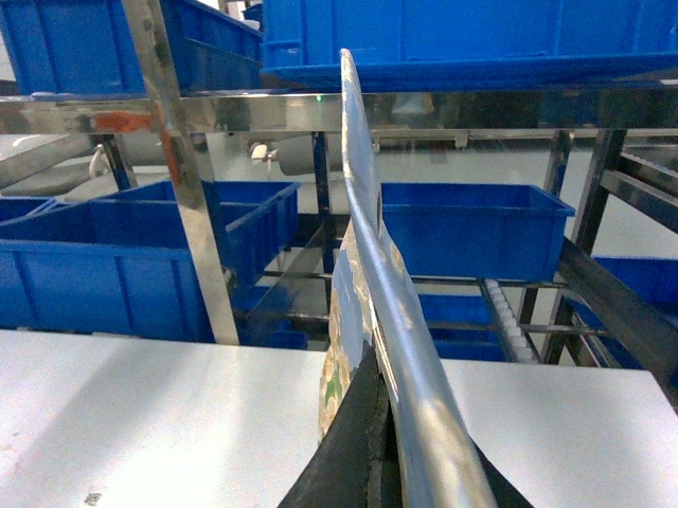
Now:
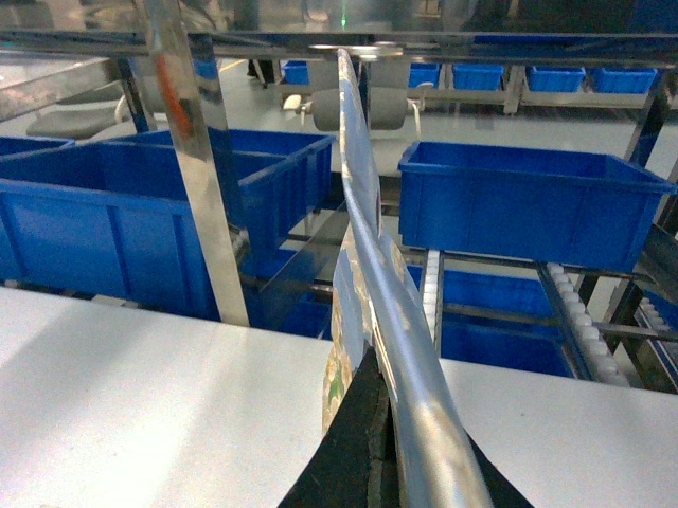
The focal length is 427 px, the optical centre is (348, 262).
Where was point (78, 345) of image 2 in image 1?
[99, 372]
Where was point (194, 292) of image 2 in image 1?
[189, 323]
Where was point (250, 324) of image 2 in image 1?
[240, 343]
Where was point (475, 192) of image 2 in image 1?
[419, 224]
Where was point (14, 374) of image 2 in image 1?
[48, 399]
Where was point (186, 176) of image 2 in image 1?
[187, 226]
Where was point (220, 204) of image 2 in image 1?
[214, 250]
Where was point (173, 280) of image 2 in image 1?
[171, 315]
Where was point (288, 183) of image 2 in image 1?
[262, 227]
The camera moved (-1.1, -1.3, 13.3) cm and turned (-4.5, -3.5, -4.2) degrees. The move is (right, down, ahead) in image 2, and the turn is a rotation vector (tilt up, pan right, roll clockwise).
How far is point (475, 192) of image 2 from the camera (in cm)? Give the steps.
In image 1: (419, 224)
Lens distortion: small
Corrected for the turn = (419, 224) rotated by (4.5, 3.5, 4.2) degrees = (451, 196)
Shift in x = 451 - 475 = -24 px
Pixels from centre = 451 - 348 = 103 px
Depth = (focal length · move right - pixels from centre · move ahead) / shift = (427 · (-1.1) - 103 · 13.3) / (-24) = (-469.7 - 1369.9) / (-24) = -1839.6 / (-24) = 76.6 cm
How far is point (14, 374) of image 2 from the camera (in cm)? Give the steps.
In image 1: (48, 399)
Lens distortion: small
Corrected for the turn = (48, 399) rotated by (4.5, 3.5, 4.2) degrees = (83, 338)
Shift in x = 83 - 14 = 69 px
Pixels from centre = 83 - 348 = -265 px
Depth = (focal length · move right - pixels from centre · move ahead) / shift = (427 · (-1.1) - (-265) · 13.3) / 69 = (-469.7 - (-3524.5)) / 69 = 3054.8 / 69 = 44.3 cm
